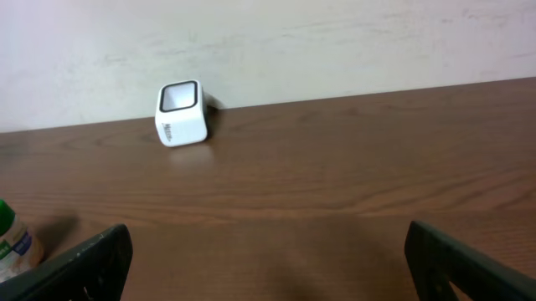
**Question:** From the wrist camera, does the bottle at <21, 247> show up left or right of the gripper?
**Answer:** left

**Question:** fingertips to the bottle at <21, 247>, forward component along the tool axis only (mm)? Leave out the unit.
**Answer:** 158

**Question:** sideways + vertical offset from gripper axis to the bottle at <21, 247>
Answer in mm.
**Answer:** left 279, then down 158

